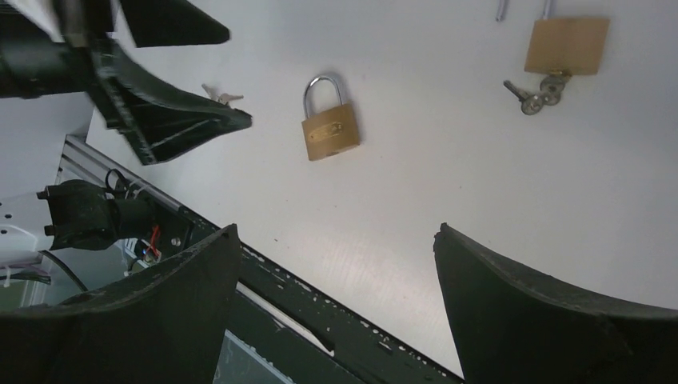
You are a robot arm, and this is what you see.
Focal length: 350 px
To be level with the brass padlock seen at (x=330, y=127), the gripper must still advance 23.1 centimetres.
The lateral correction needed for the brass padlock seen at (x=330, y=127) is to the left.
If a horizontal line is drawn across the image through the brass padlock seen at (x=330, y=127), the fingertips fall below it.
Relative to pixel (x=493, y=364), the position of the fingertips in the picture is higher.
